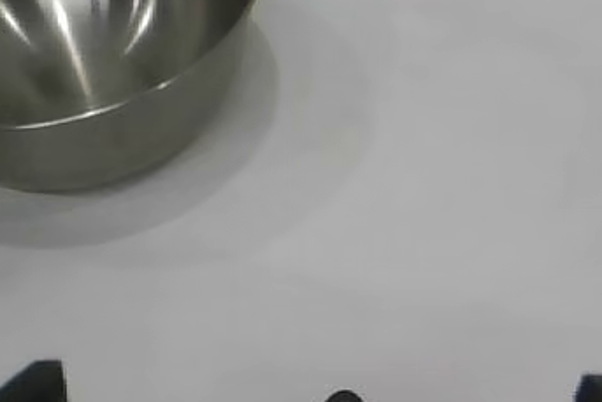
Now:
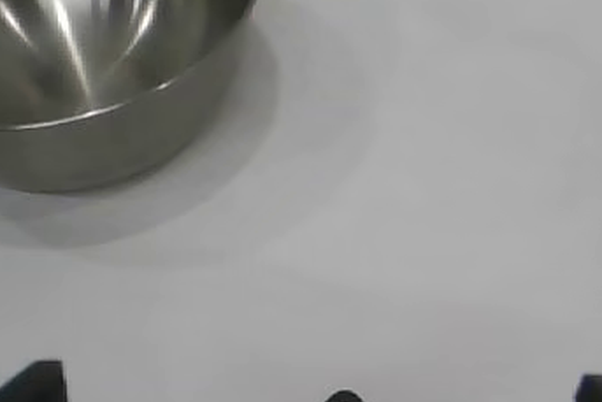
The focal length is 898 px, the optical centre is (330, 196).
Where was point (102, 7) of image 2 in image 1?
[101, 7]
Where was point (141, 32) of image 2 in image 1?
[140, 32]
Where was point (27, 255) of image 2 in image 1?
[26, 255]
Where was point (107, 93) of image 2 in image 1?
[107, 93]
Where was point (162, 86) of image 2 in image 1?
[161, 86]
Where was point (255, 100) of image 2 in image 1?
[254, 100]
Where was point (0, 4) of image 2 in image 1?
[0, 4]
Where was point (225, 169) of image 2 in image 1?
[224, 169]
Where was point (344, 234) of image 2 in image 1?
[344, 234]
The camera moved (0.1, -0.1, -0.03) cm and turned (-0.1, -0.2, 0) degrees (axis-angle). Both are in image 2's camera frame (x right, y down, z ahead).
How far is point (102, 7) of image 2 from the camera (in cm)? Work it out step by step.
Same point in image 1: (101, 7)
Lens distortion: small
Without the rotation = (101, 7) rotated by (0.1, 0.2, 0) degrees = (104, 6)
Parallax in x = 104 - 102 = 2 px, too small to triangulate
Depth by eye: about 52.9 cm
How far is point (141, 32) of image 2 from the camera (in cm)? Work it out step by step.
Same point in image 1: (140, 32)
Lens distortion: small
Without the rotation = (140, 32) rotated by (0.1, 0.2, 0) degrees = (143, 31)
Parallax in x = 143 - 141 = 2 px, too small to triangulate
Depth by eye: about 52.6 cm
